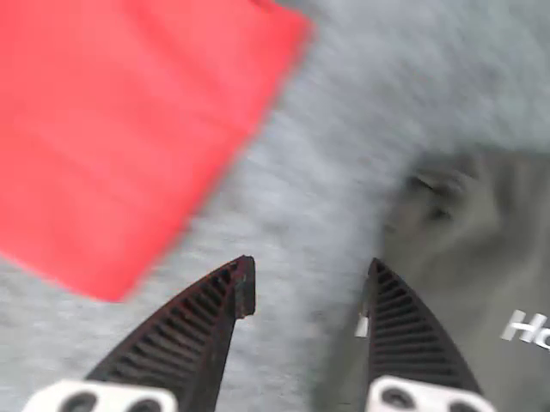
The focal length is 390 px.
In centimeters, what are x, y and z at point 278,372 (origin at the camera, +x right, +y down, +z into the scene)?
(-0.3, 9.8, 22.9)

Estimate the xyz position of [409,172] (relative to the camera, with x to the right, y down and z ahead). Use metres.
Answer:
(0.060, -0.016, 0.186)

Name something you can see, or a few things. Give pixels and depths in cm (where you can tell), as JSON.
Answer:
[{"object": "dark shirt", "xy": [464, 257]}, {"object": "red shirt", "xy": [129, 129], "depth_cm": 17.6}]

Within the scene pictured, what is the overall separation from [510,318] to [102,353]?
0.759ft

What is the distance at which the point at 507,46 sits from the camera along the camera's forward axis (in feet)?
0.55

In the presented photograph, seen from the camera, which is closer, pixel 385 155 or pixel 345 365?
pixel 385 155

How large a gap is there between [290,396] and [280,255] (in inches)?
3.84

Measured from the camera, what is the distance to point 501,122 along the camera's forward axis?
0.18 m

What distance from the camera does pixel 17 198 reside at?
182 millimetres

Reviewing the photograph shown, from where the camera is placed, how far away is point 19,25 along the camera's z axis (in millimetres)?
160

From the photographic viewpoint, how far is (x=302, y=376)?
231 millimetres

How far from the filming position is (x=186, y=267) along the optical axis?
0.663 feet

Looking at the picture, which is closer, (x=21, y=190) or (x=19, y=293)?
(x=21, y=190)

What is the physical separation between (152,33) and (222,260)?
110mm

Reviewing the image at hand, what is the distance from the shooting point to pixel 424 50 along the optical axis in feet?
0.55

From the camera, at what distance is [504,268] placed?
0.661ft

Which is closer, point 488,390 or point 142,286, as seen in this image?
point 142,286

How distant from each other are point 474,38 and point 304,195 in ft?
0.33
